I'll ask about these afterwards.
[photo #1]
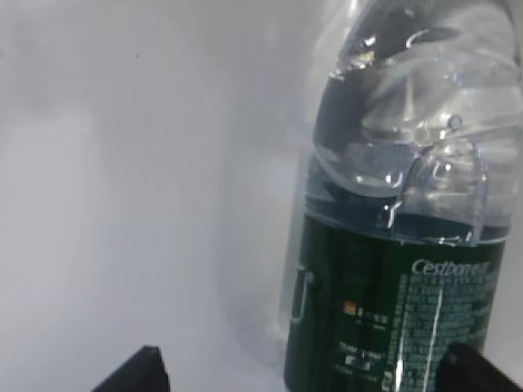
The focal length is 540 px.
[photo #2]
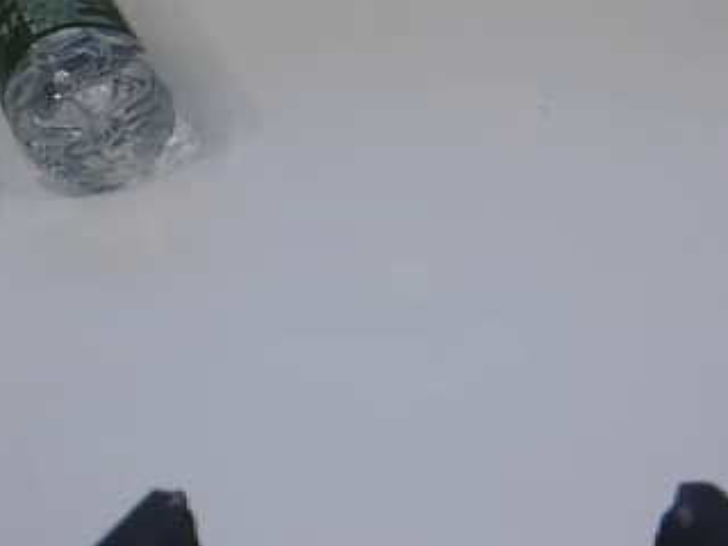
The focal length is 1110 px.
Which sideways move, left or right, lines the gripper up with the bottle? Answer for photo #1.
right
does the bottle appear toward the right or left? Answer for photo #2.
left
